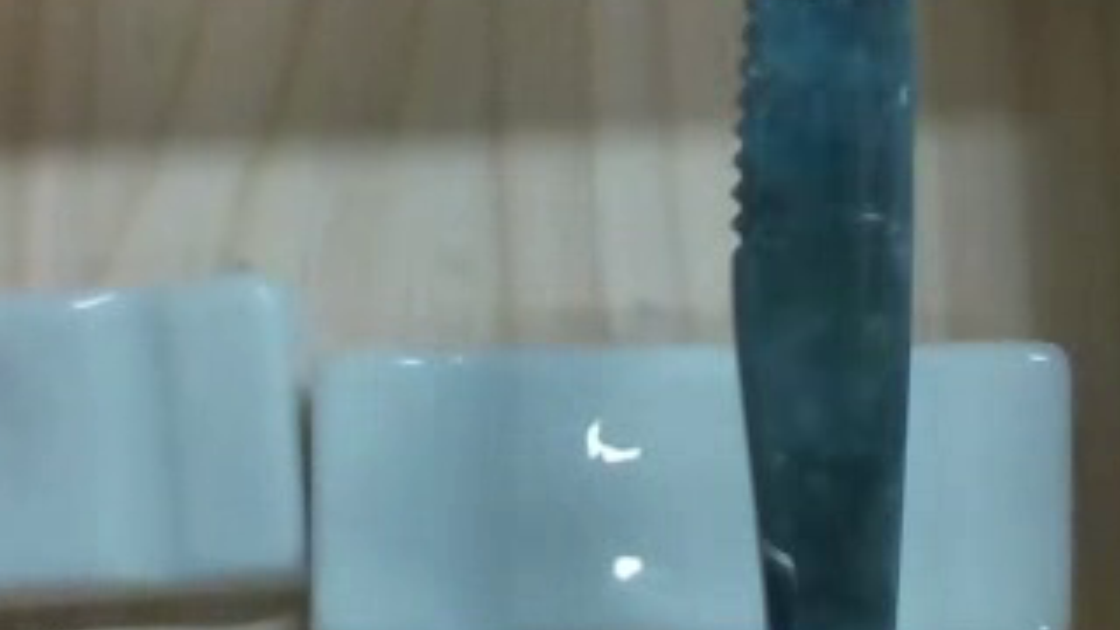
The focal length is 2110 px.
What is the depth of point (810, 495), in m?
0.18
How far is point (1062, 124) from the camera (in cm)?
33.1
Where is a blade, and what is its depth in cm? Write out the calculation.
Location: (820, 267)
Edge pixels: (736, 287), (908, 287)
Size in the image = 908 - 736 = 172 px
Physical size ≈ 1.4 cm
Distance from the camera = focal length × physical size / size in the image = 2110 × 1.4 / 172 = 17.2 cm
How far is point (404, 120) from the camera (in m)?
0.34
